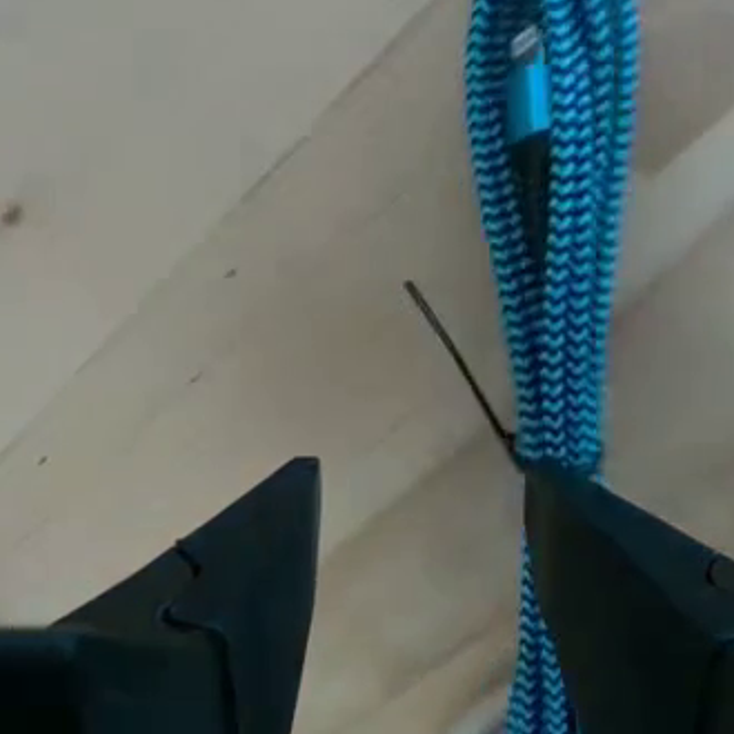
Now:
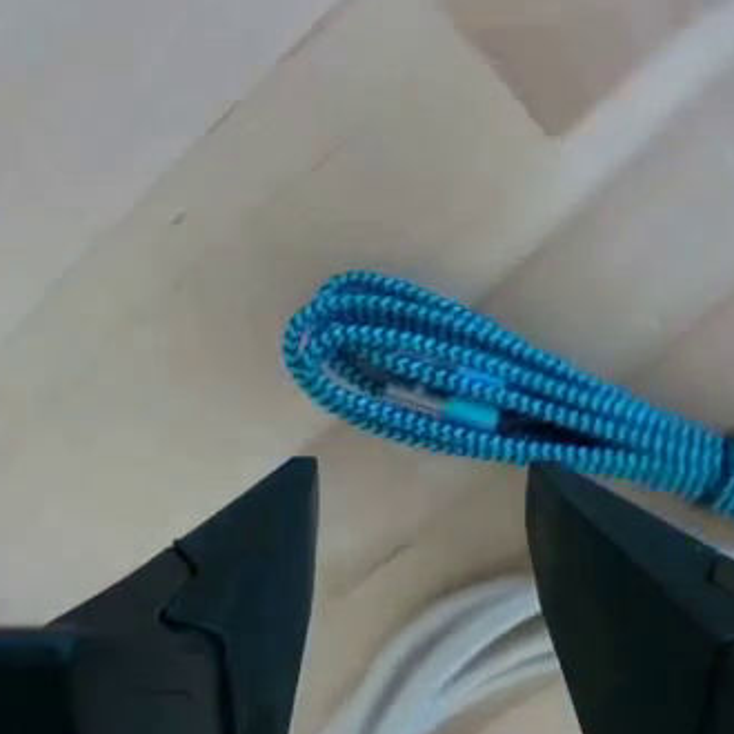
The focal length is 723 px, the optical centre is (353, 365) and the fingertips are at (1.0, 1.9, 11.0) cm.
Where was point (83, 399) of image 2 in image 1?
[138, 458]
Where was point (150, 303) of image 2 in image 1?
[205, 359]
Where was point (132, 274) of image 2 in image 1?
[185, 329]
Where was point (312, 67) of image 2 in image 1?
[369, 106]
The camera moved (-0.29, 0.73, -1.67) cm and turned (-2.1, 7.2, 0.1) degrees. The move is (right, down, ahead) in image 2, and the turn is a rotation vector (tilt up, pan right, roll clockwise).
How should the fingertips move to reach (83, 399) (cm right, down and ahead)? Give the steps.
In image 1: (138, 458)
Lens distortion: small
Without the rotation = (138, 458) rotated by (2.1, -7.2, -0.1) degrees = (36, 435)
Disparity in x = 36 - 83 = -47 px
Pixels from centre = 36 - 353 = -317 px
Depth = (focal length * move right - pixels from centre * move ahead) / disparity = (723 * (-0.29) - (-317) * (-1.67)) / (-47) = (-209.67 - 529.39) / (-47) = -739.06 / (-47) = 15.7 cm
Right of the camera = (x - centre x) * depth / focal length = (83 - 353) * 15.7 / 723 = -5.9 cm
Down from the camera = (y - centre y) * depth / focal length = (399 - 365) * 15.7 / 723 = 0.7 cm
From the fingertips = (right, down, depth) - fingertips = (-5.9, 0.7, 15.7) - (1.0, 1.9, 11.0) = (-6.9, -1.2, 4.7) cm
Between the fingers? no
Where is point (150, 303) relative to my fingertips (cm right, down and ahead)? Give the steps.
In image 1: (205, 359)
Lens distortion: small
Without the rotation = (205, 359) rotated by (2.1, -7.2, -0.1) degrees = (107, 332)
Disparity in x = 107 - 150 = -43 px
Pixels from centre = 107 - 353 = -246 px
Depth = (focal length * move right - pixels from centre * move ahead) / disparity = (723 * (-0.29) - (-246) * (-1.67)) / (-43) = (-209.67 - 410.82) / (-43) = -620.49 / (-43) = 14.4 cm
Right of the camera = (x - centre x) * depth / focal length = (150 - 353) * 14.4 / 723 = -4.0 cm
Down from the camera = (y - centre y) * depth / focal length = (303 - 365) * 14.4 / 723 = -1.2 cm
From the fingertips = (right, down, depth) - fingertips = (-4.0, -1.2, 14.4) - (1.0, 1.9, 11.0) = (-5.0, -3.1, 3.4) cm
Between the fingers? no
